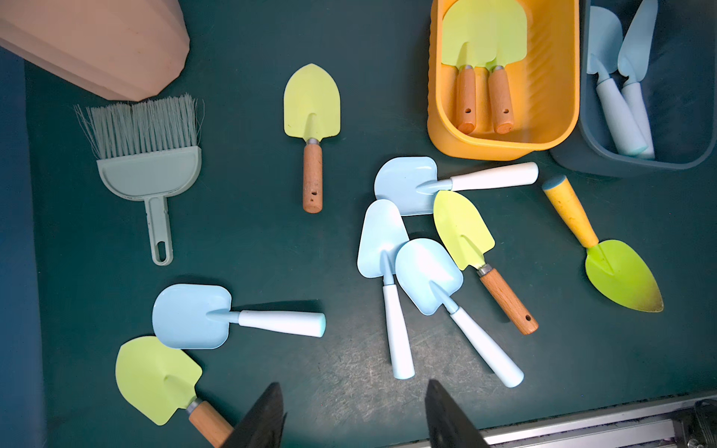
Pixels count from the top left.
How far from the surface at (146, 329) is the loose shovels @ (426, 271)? The actual distance between the loose shovels @ (426, 271) and the surface at (146, 329) is close to 34.8 cm.
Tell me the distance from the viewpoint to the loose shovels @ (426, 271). In camera coordinates, the loose shovels @ (426, 271) has a depth of 31.2 cm.
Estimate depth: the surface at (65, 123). The surface at (65, 123) has a depth from the camera of 31.2 cm.
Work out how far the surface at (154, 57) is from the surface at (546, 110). A straight line from the surface at (154, 57) to the surface at (546, 110) would be 46.0 cm long.
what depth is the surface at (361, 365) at The distance between the lens and the surface at (361, 365) is 31.4 cm.
